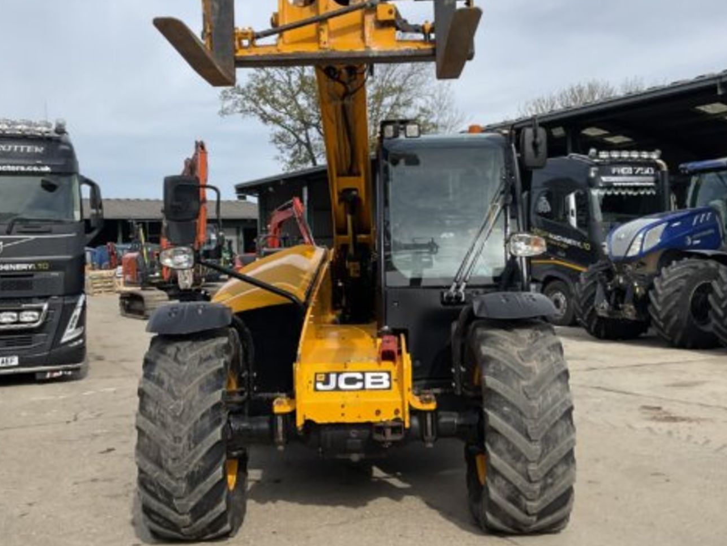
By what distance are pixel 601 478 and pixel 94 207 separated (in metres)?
7.90

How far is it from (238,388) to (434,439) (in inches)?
50.4

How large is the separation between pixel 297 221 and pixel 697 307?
21.2ft

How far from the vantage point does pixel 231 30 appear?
4.51 m

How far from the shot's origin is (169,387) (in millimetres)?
4518

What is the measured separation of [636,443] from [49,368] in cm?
747

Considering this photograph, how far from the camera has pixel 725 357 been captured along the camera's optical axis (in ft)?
37.0

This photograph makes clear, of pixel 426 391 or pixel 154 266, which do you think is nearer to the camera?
pixel 426 391

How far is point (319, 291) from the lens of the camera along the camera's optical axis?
588 cm

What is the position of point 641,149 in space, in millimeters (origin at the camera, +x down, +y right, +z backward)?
(-3373, 7623, -23497)

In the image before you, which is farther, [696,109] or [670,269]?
[696,109]

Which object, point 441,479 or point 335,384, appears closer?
point 335,384

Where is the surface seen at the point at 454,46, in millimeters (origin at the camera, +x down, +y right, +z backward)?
(-1135, 457, -4261)

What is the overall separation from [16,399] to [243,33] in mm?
6948

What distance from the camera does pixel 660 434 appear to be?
7057mm

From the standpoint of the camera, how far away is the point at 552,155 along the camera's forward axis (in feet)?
74.1

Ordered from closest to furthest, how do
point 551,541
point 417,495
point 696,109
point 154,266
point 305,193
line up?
1. point 551,541
2. point 417,495
3. point 305,193
4. point 696,109
5. point 154,266

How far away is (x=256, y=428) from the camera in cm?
477

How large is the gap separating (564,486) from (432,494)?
1.24 m

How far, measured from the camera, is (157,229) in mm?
52689

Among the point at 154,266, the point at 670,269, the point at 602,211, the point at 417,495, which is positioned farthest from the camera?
the point at 154,266

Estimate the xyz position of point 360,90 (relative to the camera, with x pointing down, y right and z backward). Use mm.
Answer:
(-1122, -21, -5246)

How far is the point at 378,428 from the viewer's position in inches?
180
